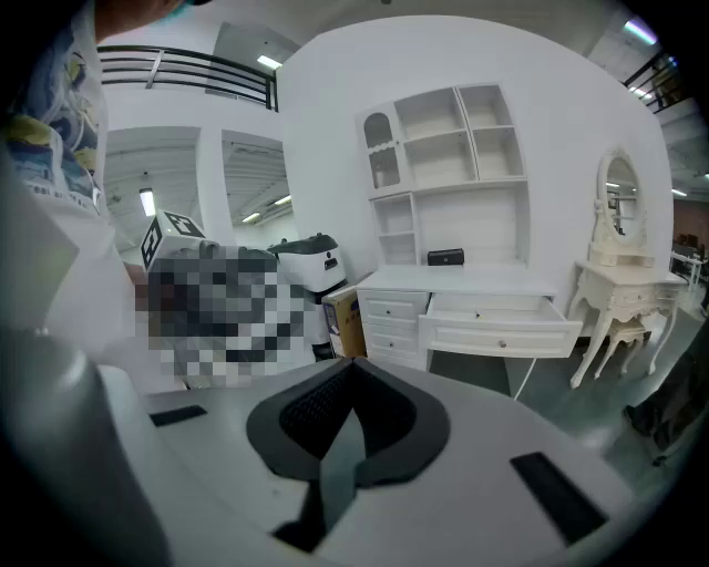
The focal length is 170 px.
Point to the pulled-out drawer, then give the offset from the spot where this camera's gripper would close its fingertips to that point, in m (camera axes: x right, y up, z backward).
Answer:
[502,322], offset (0.478, -0.081, -0.321)

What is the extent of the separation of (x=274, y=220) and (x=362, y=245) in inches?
207.84

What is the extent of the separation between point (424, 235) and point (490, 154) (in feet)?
2.471

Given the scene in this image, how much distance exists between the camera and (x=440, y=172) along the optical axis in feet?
3.253

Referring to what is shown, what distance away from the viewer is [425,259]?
1.208 meters

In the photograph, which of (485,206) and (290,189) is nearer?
(485,206)

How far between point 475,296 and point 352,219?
1.176 m

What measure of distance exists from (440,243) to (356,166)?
0.960 m

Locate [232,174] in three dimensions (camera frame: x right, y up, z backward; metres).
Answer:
(-2.199, 1.905, -2.289)

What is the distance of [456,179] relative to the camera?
0.956 m

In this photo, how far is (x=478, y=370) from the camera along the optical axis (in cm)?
99.4

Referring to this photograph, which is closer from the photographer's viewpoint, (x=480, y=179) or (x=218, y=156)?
(x=480, y=179)

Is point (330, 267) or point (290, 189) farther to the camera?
point (290, 189)

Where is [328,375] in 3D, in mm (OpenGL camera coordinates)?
(-15, -54, -88)

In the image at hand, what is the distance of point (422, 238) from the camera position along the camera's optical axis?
121.8 centimetres

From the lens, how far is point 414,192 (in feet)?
3.127

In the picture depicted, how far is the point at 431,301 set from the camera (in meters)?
0.722

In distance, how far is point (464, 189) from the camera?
0.931 metres
